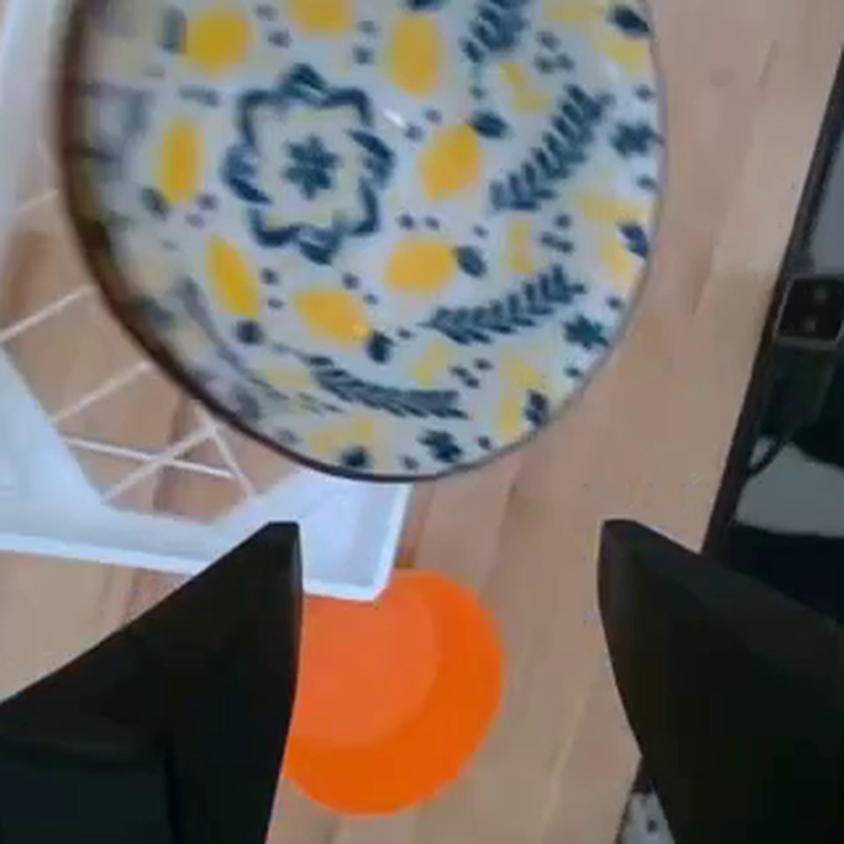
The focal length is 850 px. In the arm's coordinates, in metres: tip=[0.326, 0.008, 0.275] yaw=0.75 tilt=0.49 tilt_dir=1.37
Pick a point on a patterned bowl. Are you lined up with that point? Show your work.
Patterned bowl: at (469, 185)
Going straight down, the gripper lands at: (213, 452)
Offset right in the image ≈ 0.044 m
Offset up in the image ≈ 0.065 m
Image right, in the arm's axes = (cos(yaw), sin(yaw)) = (cos(0.75), sin(0.75)) = (0.732, 0.682)
Image up, in the arm's axes = (-sin(yaw), cos(yaw)) = (-0.682, 0.732)
Move = offset right × image right + offset up × image up = 0.044 × (0.732, 0.682) + 0.065 × (-0.682, 0.732) = (-0.012, 0.078) m
New position = tip + move = (0.326, 0.008) + (-0.012, 0.078) = (0.314, 0.086) m
Distance to move = √((-0.012)² + 0.078²) = 0.079 m
Lined up (within 0.02 m)? 0.079 ≥ 0.02, so no
